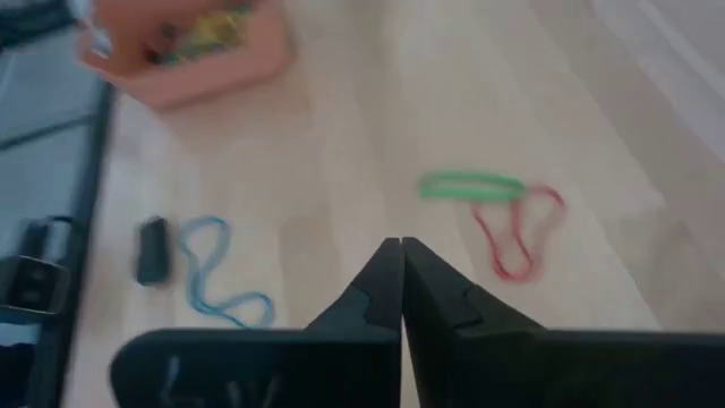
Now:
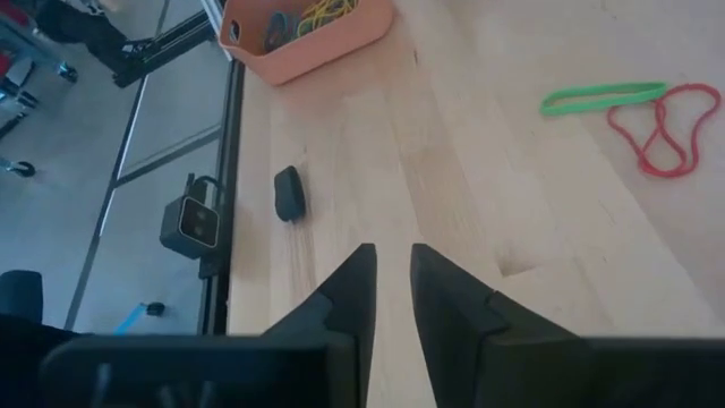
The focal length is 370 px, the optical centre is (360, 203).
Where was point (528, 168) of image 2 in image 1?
hidden
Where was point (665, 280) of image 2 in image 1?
hidden
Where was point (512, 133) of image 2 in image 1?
[389, 211]
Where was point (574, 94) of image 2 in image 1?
[449, 178]
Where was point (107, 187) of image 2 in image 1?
out of view
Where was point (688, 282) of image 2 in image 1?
hidden
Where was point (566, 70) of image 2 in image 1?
[446, 151]
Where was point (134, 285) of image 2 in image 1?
out of view
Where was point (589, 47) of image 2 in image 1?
[468, 129]
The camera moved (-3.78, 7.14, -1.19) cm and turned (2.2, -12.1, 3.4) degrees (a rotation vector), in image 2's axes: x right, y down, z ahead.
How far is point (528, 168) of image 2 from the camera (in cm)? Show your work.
Match in image 1: hidden, so can't triangulate
Depth by eye ≈ 27.7 cm
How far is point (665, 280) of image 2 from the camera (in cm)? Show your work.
Match in image 1: hidden, so can't triangulate
Depth by eye ≈ 20.9 cm
